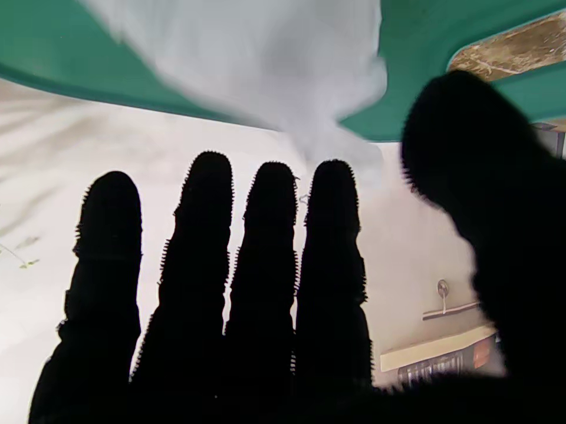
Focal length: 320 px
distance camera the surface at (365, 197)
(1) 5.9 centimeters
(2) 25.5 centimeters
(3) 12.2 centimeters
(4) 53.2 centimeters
4

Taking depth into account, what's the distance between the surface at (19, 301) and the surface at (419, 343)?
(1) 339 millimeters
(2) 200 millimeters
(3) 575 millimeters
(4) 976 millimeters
3

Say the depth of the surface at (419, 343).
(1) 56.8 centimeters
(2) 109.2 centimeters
1

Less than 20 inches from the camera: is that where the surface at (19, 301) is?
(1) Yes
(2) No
1

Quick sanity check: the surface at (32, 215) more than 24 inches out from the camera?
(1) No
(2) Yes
1

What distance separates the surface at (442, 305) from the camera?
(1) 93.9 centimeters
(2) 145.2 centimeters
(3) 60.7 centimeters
3

